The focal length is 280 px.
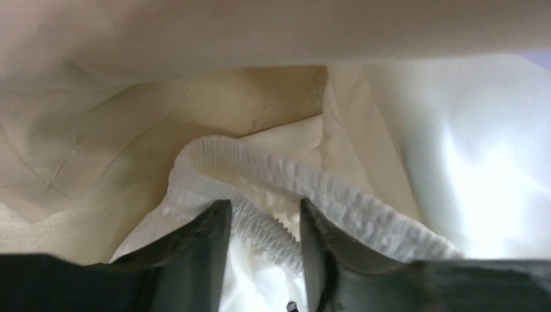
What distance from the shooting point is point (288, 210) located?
15.1 centimetres

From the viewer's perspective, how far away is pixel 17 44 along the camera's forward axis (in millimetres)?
111

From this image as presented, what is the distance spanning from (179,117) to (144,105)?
0.03 m

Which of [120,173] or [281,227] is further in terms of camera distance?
[120,173]

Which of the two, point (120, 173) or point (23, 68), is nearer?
point (23, 68)

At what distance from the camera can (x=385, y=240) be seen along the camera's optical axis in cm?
12.8

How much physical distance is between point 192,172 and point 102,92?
72 millimetres

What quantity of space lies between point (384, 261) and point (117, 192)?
16.9 cm

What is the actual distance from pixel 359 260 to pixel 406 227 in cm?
6.6

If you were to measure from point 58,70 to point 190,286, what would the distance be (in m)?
0.13

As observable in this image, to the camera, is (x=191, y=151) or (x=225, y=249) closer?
(x=225, y=249)

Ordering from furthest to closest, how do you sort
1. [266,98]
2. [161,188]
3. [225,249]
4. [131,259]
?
[266,98], [161,188], [225,249], [131,259]

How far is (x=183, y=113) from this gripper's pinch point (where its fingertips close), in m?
0.10

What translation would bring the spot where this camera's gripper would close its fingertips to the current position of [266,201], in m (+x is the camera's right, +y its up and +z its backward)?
(0.000, 0.002, -0.003)

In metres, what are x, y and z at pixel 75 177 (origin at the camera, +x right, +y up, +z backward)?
(-0.115, -0.010, -0.155)

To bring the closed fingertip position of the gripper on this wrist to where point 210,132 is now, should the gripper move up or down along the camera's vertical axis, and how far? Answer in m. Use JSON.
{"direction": "up", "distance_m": 0.046}

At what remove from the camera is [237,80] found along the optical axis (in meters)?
0.23

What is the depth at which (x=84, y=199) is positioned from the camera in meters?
0.16

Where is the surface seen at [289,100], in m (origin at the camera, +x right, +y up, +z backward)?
(0.010, 0.059, -0.283)

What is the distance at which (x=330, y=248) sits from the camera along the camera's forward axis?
0.08 metres

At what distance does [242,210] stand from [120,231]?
10.1 cm

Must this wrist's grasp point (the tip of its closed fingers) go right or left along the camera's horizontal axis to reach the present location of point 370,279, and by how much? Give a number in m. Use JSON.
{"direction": "right", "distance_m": 0.021}

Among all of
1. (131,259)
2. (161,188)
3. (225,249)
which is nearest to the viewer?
(131,259)

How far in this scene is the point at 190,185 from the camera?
140 mm

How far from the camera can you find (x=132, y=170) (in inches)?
7.13

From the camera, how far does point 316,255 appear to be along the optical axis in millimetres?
78

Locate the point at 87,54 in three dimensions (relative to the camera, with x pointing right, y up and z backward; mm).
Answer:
(-94, 51, -136)
